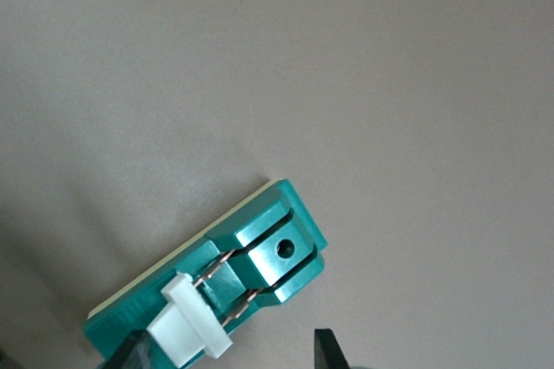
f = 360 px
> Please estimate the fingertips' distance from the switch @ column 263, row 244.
5.0cm
